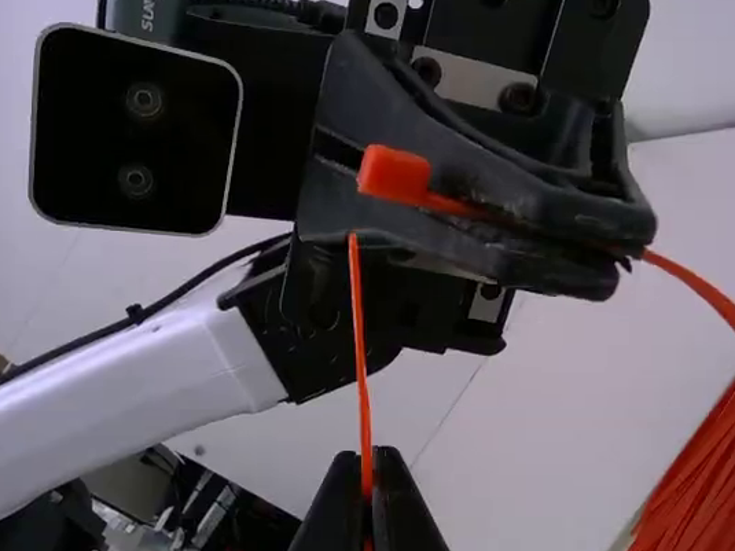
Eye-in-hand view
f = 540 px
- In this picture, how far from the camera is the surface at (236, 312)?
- 22.0 centimetres or so.
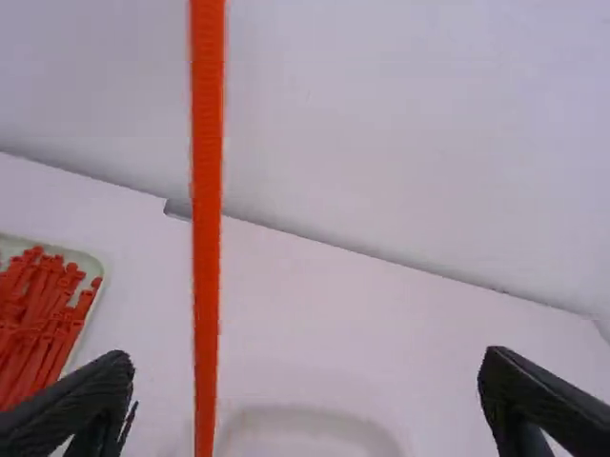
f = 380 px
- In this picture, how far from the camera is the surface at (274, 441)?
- 33.8 centimetres or so.
